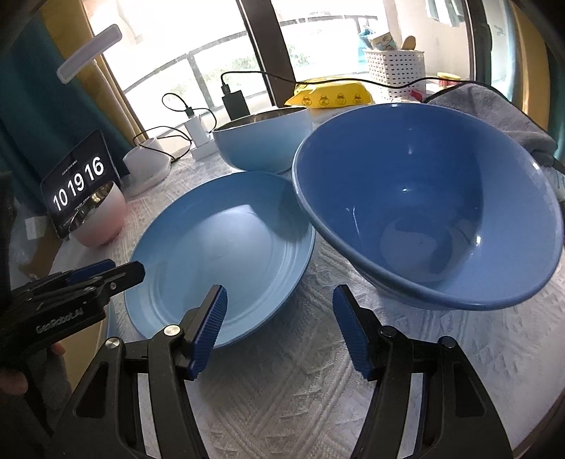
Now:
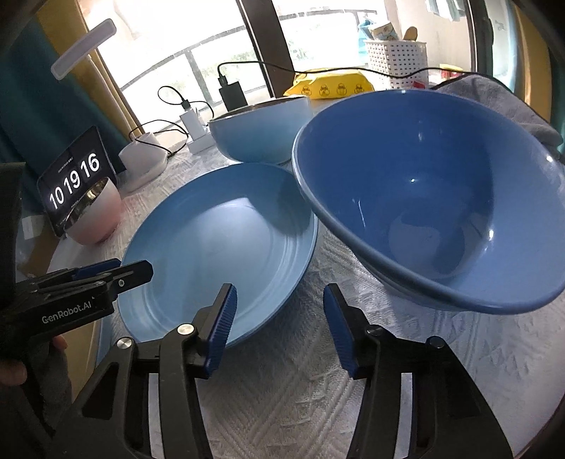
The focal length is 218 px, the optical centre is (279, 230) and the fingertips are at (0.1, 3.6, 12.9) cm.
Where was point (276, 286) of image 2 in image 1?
[276, 288]
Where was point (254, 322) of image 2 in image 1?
[254, 321]
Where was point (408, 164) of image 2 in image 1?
[401, 175]
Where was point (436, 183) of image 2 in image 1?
[428, 191]
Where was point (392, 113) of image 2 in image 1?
[387, 126]
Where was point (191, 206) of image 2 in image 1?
[195, 212]
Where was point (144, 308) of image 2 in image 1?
[150, 307]
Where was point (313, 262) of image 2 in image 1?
[311, 265]
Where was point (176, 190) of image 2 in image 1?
[181, 196]
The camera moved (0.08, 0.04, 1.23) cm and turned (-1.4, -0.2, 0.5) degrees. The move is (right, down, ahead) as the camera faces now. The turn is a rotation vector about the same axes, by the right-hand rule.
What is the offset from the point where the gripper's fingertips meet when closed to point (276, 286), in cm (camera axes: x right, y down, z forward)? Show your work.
In image 1: (276, 288)
Lens distortion: small
With the camera's turn undone = (276, 288) rotated by (1.4, 0.2, -0.5) degrees = (277, 282)
Parallax in y = 282 - 286 = -4 px, too small to triangulate
Depth by eye: about 14.4 cm
Right of the camera = (x - centre x) * depth / focal length = (276 - 279) * 14.4 / 218 = -0.2 cm
Down from the camera = (y - centre y) * depth / focal length = (286 - 230) * 14.4 / 218 = 3.7 cm
Offset = (right, down, depth) - fingertips = (-0.2, 3.7, 14.4) - (0.1, 3.6, 12.9) = (-0.3, 0.1, 1.5) cm
Is that point where the fingertips would close? maybe
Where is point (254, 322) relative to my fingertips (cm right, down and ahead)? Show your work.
In image 1: (254, 321)
Lens distortion: small
With the camera's turn undone = (254, 321) rotated by (1.4, 0.2, -0.5) degrees = (256, 315)
Parallax in y = 315 - 322 = -7 px, too small to triangulate
Depth by eye: about 11.6 cm
Right of the camera: about -1.4 cm
Down from the camera: about 5.2 cm
Offset = (right, down, depth) - fingertips = (-1.4, 5.2, 11.6) - (0.1, 3.6, 12.9) = (-1.5, 1.6, -1.3) cm
Is that point where the fingertips would close? maybe
